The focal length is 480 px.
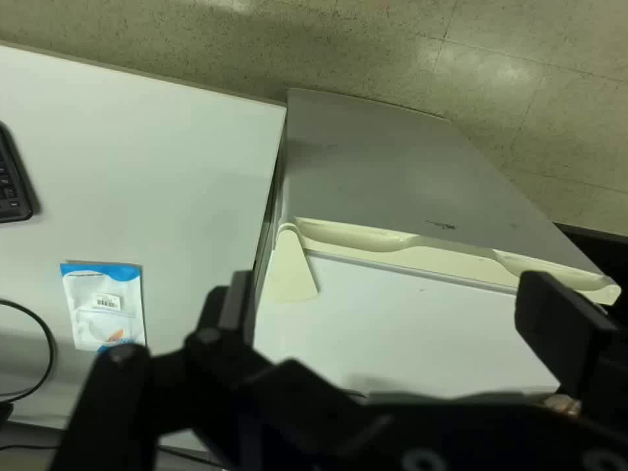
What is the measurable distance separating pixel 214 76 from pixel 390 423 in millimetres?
1497

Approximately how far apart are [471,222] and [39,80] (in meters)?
0.733

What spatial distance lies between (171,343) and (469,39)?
1.176 metres

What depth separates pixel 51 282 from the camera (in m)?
0.937

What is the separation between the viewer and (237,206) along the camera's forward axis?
2.830 feet

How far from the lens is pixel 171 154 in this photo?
2.688 ft

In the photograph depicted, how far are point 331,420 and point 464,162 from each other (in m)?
1.083

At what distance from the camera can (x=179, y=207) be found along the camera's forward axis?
86.3 centimetres

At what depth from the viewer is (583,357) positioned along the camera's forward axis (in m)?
0.130

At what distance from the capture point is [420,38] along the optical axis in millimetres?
1417

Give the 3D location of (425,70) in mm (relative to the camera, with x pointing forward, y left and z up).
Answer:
(1458, -334, 497)

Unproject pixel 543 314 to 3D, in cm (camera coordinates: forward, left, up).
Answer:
(14.7, -6.9, -2.4)

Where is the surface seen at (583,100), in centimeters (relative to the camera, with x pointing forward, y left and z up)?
(151.1, -82.8, 41.6)

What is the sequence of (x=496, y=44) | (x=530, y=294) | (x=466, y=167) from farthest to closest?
(x=496, y=44) > (x=466, y=167) > (x=530, y=294)

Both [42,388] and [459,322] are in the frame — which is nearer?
[459,322]

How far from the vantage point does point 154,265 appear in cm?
91.9

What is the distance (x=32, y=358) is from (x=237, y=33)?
1.013m

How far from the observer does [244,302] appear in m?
0.135

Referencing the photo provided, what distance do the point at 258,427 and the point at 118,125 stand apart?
80.5 centimetres

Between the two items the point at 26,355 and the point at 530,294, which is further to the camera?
the point at 26,355

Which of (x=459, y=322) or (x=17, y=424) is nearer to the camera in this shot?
(x=459, y=322)

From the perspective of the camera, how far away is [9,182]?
2.736 ft

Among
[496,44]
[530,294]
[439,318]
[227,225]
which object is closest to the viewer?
[530,294]
